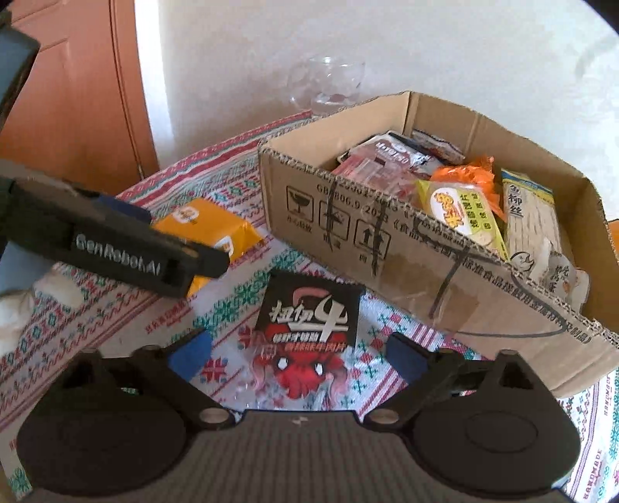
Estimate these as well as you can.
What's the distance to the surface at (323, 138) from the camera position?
8.2 inches

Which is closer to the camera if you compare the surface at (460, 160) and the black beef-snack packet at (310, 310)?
the black beef-snack packet at (310, 310)

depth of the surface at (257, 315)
6.5 inches

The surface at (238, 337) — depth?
6.1 inches

